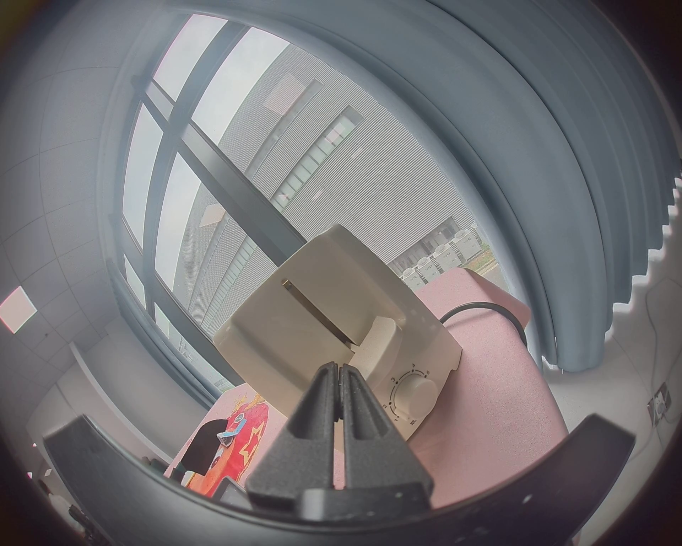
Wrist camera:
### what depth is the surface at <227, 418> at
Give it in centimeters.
Estimated at 42.8 cm.

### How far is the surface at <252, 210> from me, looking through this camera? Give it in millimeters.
The depth is 608 mm.

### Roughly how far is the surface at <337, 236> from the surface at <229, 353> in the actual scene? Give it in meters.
They're about 0.096 m apart.

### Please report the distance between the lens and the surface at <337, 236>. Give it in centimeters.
Somewhere near 11.8 cm.

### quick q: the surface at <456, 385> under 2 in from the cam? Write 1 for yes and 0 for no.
0

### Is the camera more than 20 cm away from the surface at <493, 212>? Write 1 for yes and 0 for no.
1

